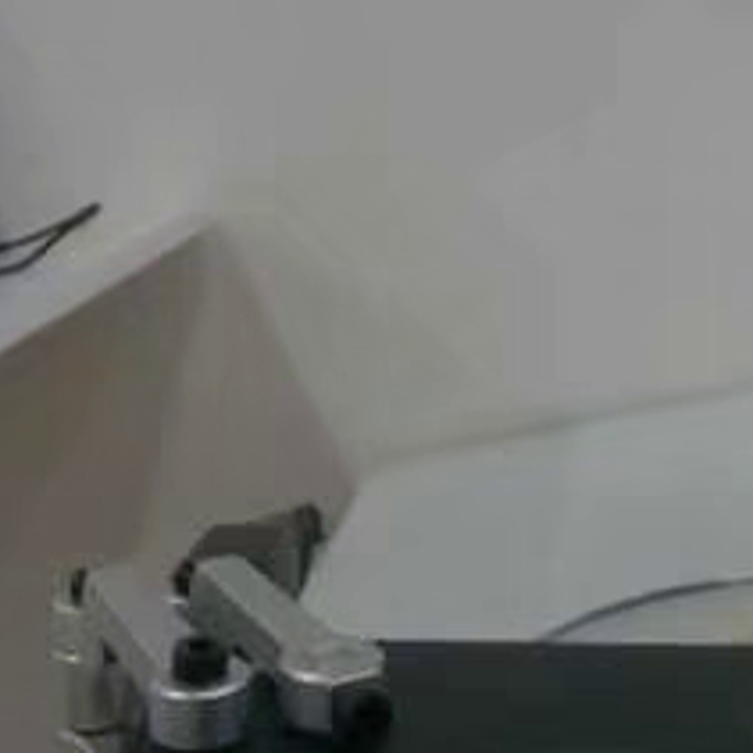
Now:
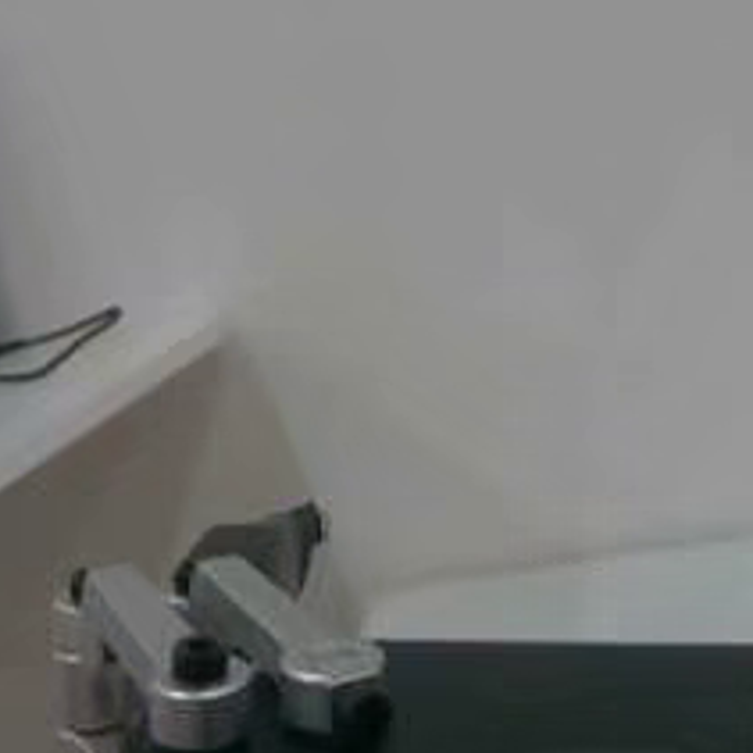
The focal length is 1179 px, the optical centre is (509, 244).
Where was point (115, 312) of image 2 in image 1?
[94, 208]
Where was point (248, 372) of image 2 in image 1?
[230, 260]
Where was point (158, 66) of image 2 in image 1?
out of view
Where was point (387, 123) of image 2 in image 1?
[352, 4]
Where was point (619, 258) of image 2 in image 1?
[590, 127]
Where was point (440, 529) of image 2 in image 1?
[429, 406]
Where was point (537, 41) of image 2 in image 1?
out of view
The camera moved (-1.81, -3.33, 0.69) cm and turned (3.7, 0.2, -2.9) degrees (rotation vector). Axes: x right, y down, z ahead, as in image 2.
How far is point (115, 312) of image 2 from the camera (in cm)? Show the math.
Same point in image 1: (94, 208)
Lens distortion: small
With the camera's turn undone = (94, 208) rotated by (-3.7, -0.2, 2.9) degrees = (90, 263)
Disparity in y = 263 - 312 = -49 px
Pixels from centre = 263 - 244 = 19 px
Depth = (focal length · move down - pixels from centre · move ahead) / disparity = (1179 · (-3.33) - 19 · 0.69) / (-49) = (-3926.07 - 13.11) / (-49) = -3939.18 / (-49) = 80.4 cm
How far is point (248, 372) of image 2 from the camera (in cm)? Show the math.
Same point in image 1: (230, 260)
Lens distortion: small
With the camera's turn undone = (230, 260) rotated by (-3.7, -0.2, 2.9) degrees = (223, 322)
Disparity in y = 322 - 372 = -50 px
Pixels from centre = 322 - 244 = 78 px
Depth = (focal length · move down - pixels from centre · move ahead) / disparity = (1179 · (-3.33) - 78 · 0.69) / (-50) = (-3926.07 - 53.82) / (-50) = -3979.89 / (-50) = 79.6 cm
